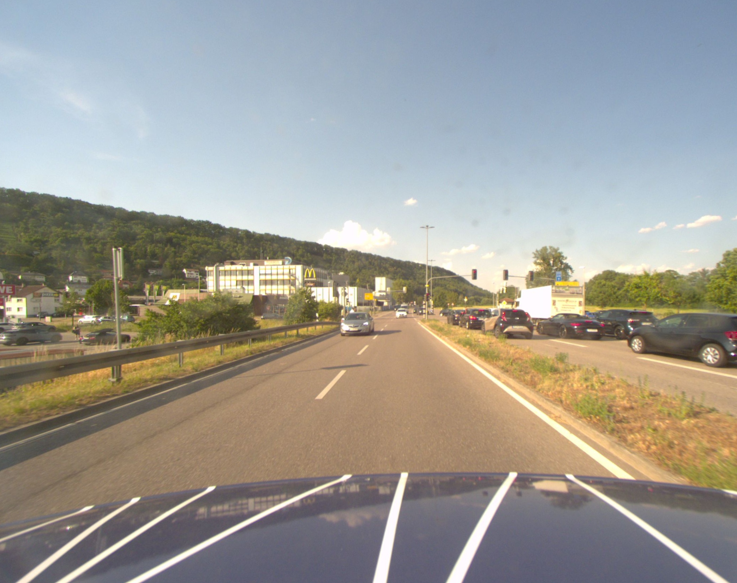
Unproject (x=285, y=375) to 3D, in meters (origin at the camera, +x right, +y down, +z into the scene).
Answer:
(-2.17, 2.23, 8.70)

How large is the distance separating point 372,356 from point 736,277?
4104 cm

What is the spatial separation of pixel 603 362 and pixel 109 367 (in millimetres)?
12018

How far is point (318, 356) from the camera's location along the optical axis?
1185cm

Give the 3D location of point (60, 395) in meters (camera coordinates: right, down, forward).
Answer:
(-6.44, 2.22, 7.47)

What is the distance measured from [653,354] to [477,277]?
101 ft

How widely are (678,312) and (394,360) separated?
60.7 m

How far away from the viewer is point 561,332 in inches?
608

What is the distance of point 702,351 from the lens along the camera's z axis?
7.57 m

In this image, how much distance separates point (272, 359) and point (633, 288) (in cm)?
6523

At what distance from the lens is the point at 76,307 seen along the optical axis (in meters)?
57.2

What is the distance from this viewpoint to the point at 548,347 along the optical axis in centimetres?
1217

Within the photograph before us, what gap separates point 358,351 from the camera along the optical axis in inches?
510

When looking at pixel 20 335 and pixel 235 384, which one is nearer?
pixel 235 384

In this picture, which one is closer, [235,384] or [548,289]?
[235,384]

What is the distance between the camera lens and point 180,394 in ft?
23.5

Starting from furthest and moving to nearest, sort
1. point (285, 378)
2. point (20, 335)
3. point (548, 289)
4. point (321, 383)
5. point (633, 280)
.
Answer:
point (633, 280) → point (20, 335) → point (548, 289) → point (285, 378) → point (321, 383)

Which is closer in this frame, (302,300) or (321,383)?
(321,383)

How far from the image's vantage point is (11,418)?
5413 mm

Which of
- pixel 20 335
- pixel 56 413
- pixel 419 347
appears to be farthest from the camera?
pixel 20 335

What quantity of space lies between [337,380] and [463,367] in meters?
3.36

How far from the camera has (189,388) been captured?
7.71 meters

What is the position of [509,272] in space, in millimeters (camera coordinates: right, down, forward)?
(17708, -2372, 38711)
